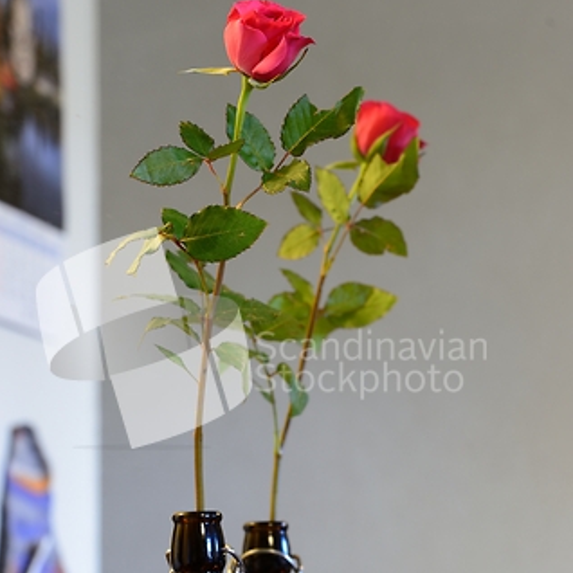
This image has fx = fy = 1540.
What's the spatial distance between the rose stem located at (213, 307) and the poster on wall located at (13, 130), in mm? 579 millimeters
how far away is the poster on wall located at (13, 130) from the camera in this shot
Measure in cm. 144.2 centimeters
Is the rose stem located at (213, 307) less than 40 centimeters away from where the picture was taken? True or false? false
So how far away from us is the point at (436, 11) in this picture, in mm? 1621 millimeters
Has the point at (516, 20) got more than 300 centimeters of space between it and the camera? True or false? false
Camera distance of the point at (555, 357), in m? 1.574 meters
